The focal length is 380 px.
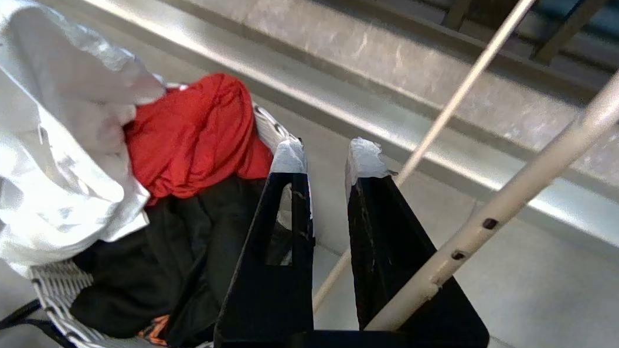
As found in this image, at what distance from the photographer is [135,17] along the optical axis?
0.892m

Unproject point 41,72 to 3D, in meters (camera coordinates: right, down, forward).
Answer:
(-0.233, -0.089, 0.319)

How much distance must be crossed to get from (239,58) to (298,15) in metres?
0.226

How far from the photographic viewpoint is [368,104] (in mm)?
706

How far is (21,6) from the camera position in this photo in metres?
0.275

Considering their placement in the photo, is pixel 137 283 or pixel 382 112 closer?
pixel 137 283

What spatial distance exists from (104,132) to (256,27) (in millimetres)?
322

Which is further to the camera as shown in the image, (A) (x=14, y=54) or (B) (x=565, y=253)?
(B) (x=565, y=253)

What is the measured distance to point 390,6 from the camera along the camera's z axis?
563 millimetres

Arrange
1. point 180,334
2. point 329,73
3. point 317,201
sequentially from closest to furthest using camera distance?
1. point 180,334
2. point 329,73
3. point 317,201

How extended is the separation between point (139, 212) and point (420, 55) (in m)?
0.467

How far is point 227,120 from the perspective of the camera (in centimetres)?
48.3

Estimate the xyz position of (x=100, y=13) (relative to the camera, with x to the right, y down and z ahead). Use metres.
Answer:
(-0.548, -0.420, 0.962)

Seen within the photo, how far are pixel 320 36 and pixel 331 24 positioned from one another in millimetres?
29

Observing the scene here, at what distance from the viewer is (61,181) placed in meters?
0.402

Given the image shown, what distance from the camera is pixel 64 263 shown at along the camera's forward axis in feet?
1.706

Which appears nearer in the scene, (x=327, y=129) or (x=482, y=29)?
(x=482, y=29)

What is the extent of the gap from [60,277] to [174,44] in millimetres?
602

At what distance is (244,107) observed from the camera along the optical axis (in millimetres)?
501

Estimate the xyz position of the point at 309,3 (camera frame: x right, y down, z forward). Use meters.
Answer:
(0.000, -0.288, 0.635)

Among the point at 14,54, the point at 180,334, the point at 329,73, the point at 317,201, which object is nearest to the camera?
the point at 14,54

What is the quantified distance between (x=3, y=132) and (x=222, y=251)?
0.849 feet

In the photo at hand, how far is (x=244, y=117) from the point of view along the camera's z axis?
1.640ft
